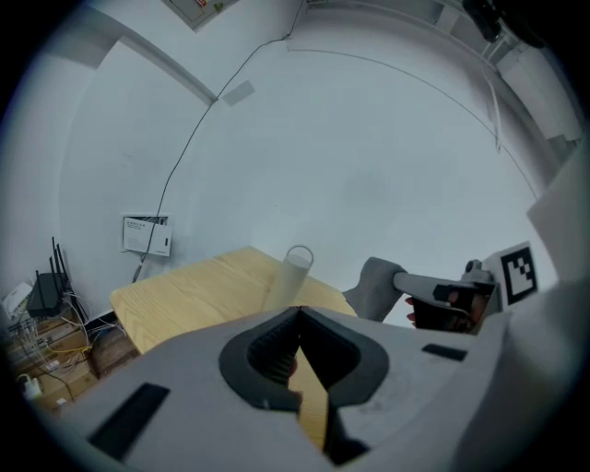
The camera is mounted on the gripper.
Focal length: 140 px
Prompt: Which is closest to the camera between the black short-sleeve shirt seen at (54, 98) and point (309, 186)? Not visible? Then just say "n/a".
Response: n/a

